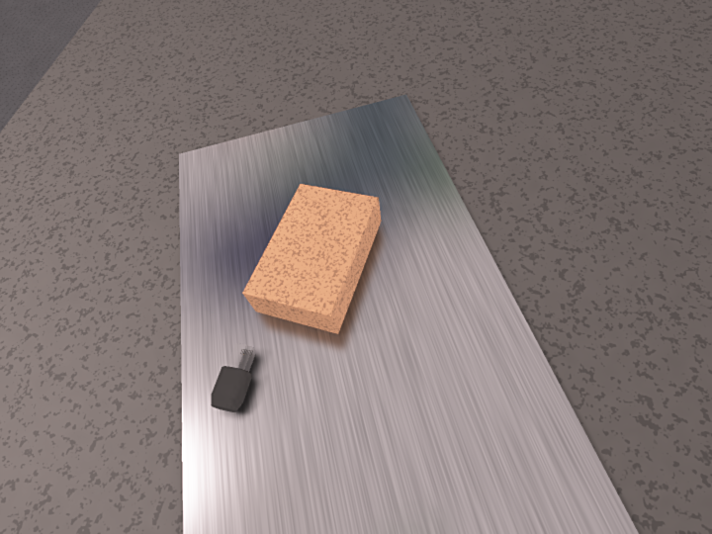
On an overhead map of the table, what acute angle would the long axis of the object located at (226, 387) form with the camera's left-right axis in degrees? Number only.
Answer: 78
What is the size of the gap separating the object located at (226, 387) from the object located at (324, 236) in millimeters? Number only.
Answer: 25
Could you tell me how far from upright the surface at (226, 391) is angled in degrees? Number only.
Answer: 89
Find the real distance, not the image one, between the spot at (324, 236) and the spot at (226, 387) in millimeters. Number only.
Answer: 106
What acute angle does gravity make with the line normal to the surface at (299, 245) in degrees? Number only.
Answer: 0
